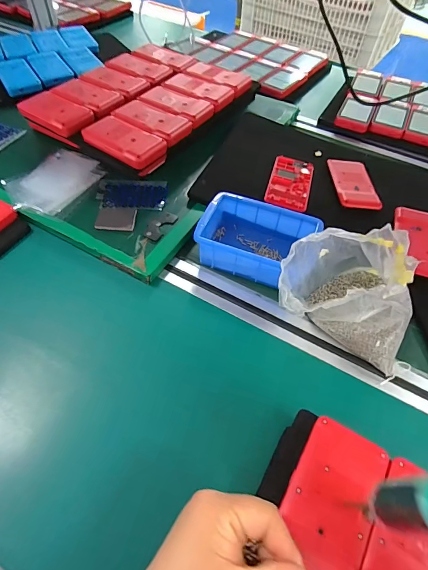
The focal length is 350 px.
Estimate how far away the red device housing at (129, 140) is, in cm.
50.3
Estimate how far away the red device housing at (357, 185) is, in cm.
53.7
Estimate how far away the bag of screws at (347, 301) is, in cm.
36.7
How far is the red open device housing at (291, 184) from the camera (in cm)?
52.6
